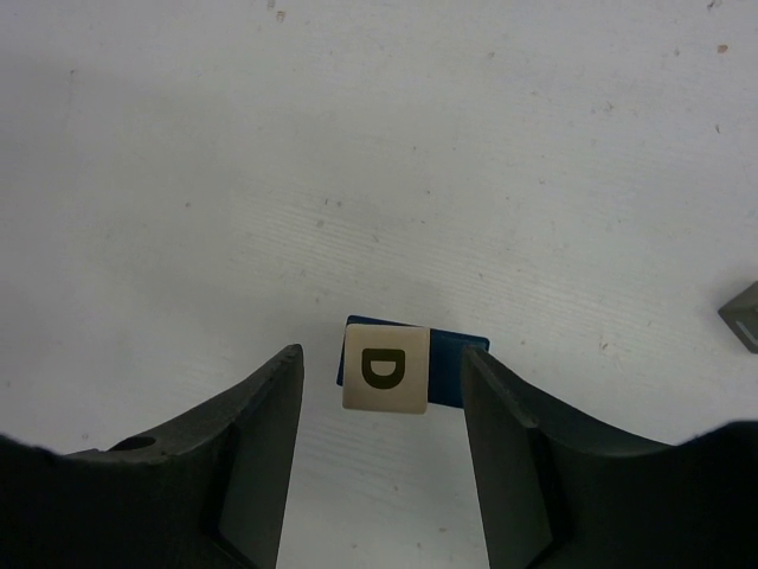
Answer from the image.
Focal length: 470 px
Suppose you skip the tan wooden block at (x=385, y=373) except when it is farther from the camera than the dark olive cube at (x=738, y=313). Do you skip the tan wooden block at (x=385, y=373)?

Yes

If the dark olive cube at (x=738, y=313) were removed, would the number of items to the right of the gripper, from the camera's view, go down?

Yes

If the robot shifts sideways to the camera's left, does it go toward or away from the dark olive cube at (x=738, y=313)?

Away from

